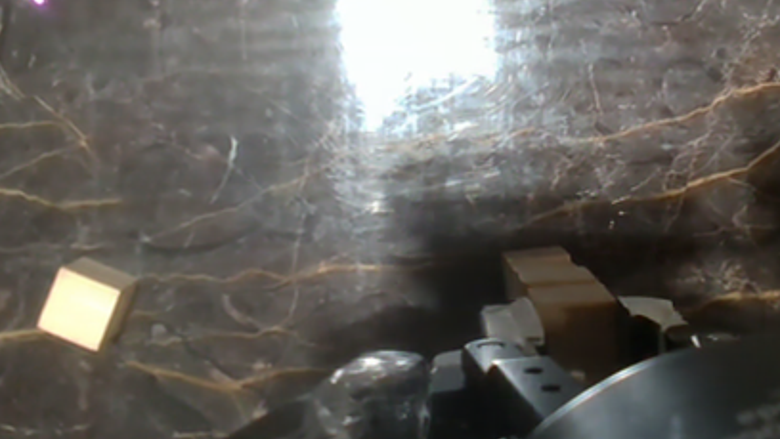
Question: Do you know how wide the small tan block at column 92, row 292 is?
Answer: 23 mm.

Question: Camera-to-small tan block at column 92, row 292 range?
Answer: 260 mm.

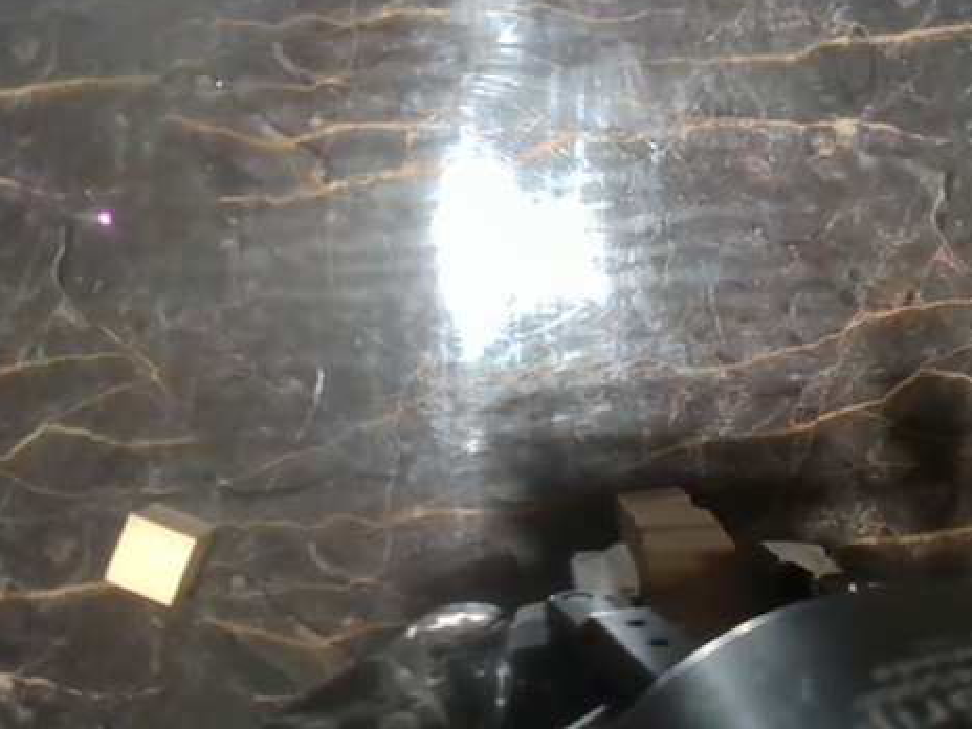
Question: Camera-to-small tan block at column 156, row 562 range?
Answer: 259 mm.

